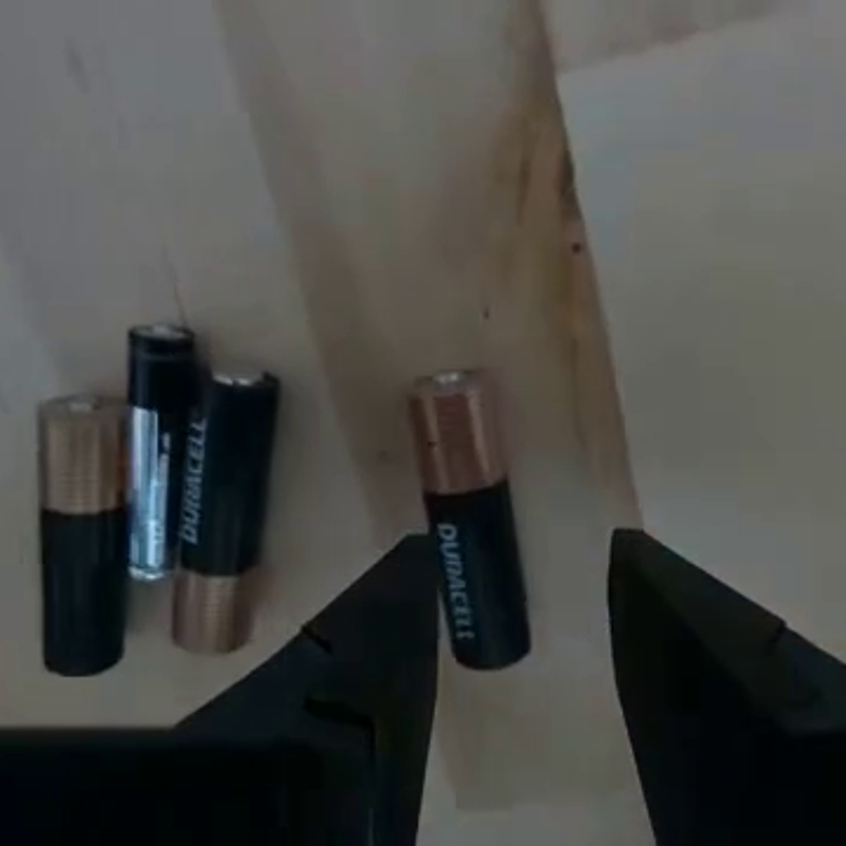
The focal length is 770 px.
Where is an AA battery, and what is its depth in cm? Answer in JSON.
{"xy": [231, 431], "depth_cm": 12.1}
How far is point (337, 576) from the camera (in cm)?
13.5
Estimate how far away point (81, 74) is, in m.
0.114
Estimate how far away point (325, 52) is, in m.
0.110
